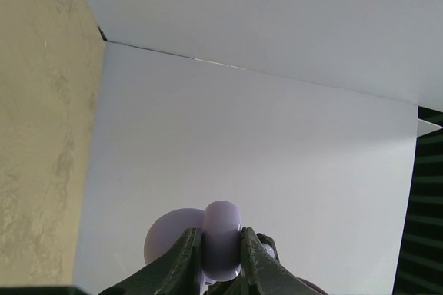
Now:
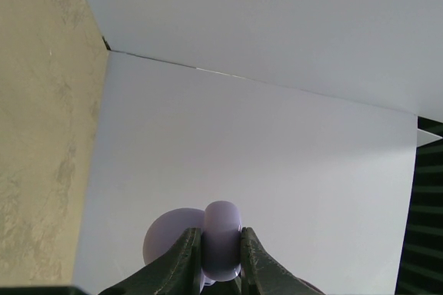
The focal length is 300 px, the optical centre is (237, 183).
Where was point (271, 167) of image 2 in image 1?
[271, 158]
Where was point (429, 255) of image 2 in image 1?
[428, 245]
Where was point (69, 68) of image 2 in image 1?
[65, 60]
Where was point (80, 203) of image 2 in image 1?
[79, 196]
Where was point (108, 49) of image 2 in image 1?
[105, 40]
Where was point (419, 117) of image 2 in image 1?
[420, 107]
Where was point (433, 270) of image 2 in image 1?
[431, 259]
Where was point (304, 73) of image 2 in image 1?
[303, 63]
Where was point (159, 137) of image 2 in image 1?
[158, 129]
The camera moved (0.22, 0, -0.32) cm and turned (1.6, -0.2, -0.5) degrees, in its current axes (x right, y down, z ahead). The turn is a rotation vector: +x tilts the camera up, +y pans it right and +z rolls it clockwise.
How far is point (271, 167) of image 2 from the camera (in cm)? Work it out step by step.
Match in image 1: (271, 158)
Lens distortion: small
With the camera's turn undone = (271, 158) rotated by (-1.6, 0.2, 0.5) degrees = (272, 167)
Shift in x = 272 - 271 = 1 px, too small to triangulate
Depth: about 82.3 cm
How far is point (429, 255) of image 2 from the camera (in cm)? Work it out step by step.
Match in image 1: (428, 245)
Lens distortion: small
With the camera's turn undone = (428, 245) rotated by (-1.6, 0.2, 0.5) degrees = (430, 256)
Shift in x = 430 - 429 = 1 px, too small to triangulate
Depth: about 216.7 cm
